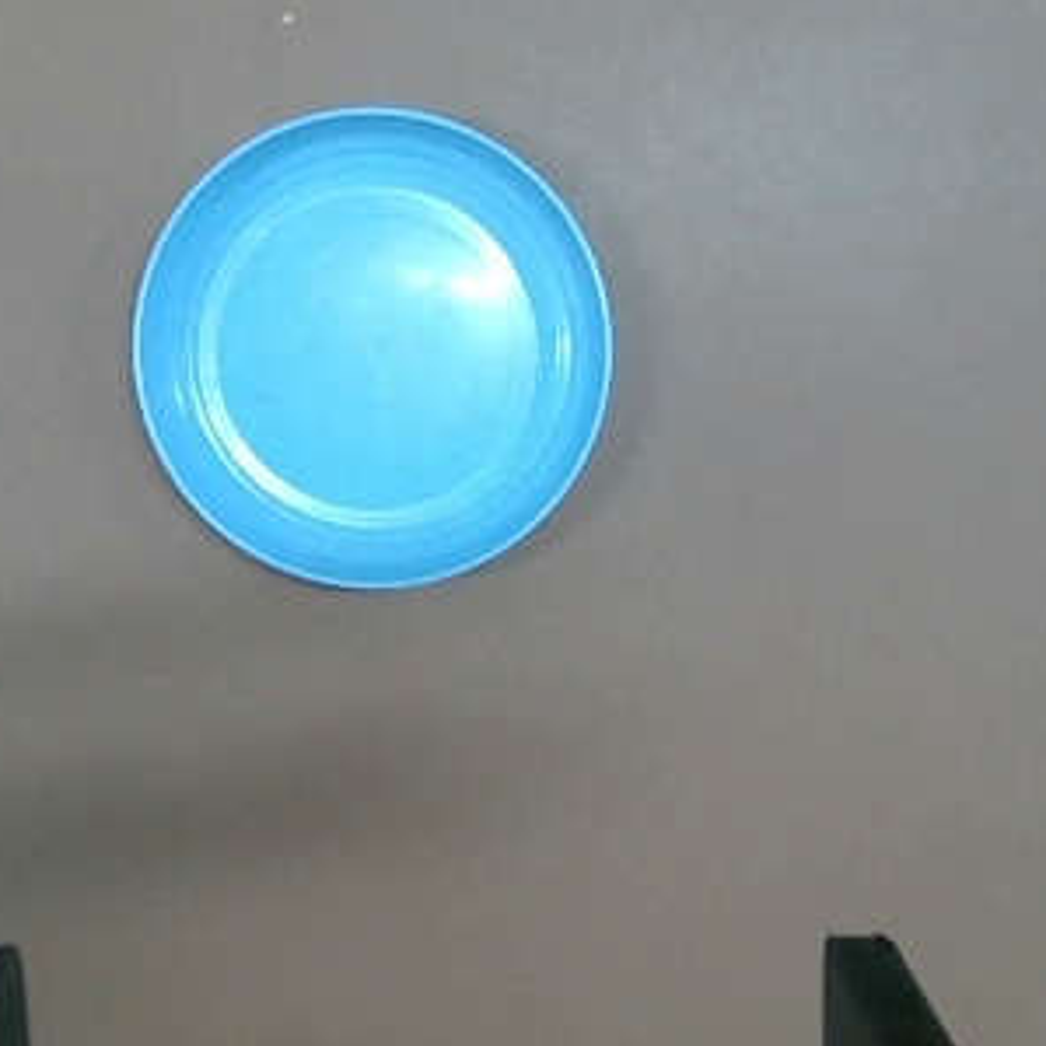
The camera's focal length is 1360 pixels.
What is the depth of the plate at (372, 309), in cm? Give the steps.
True size ≈ 19.5 cm
Edges: (134, 348), (610, 348)
Apparent size = 610 − 134 = 476 px
Depth = focal length × true size / apparent size = 1360 × 19.5 / 476 = 55.7 cm
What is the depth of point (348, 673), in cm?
58.9
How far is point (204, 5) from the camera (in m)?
0.564
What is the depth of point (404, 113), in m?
0.547
